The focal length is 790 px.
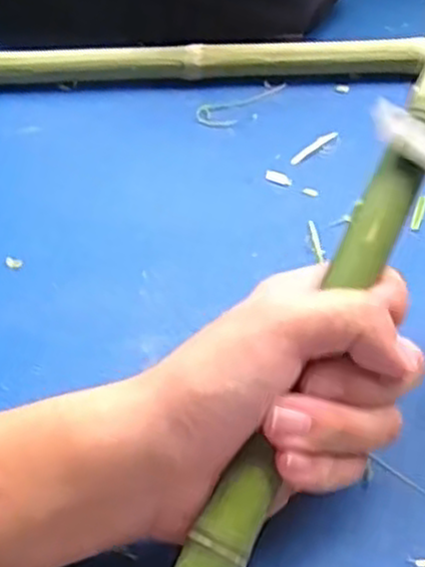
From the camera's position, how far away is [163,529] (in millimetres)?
281

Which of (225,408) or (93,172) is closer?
(225,408)

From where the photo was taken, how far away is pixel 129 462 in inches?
10.55

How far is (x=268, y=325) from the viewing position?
26.7 cm

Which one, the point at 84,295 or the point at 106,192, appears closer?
the point at 84,295

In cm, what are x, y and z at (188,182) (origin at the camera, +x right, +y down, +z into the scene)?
(-1.3, -5.8, 45.2)

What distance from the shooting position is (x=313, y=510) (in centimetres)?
31.6

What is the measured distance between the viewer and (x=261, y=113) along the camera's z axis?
49.2 cm

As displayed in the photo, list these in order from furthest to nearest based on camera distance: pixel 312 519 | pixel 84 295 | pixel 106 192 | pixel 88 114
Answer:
pixel 88 114 → pixel 106 192 → pixel 84 295 → pixel 312 519

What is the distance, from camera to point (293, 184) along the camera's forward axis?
44.8 cm

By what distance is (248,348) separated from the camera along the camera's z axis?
0.876ft

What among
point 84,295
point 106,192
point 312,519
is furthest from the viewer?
point 106,192

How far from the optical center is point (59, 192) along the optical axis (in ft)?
1.48

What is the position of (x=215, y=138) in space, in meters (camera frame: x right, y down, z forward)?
(0.002, -0.088, 0.479)

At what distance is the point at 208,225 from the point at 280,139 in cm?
8.4

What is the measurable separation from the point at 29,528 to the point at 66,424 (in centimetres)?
3.6

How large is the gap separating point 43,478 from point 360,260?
0.464 ft

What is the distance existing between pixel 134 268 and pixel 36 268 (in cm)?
5.2

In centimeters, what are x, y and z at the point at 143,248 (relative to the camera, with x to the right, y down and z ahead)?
(-3.6, -1.9, 42.2)

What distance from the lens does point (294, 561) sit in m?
0.30

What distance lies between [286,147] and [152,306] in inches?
5.46

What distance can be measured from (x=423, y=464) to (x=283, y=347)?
0.10 meters

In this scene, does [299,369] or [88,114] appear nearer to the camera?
[299,369]
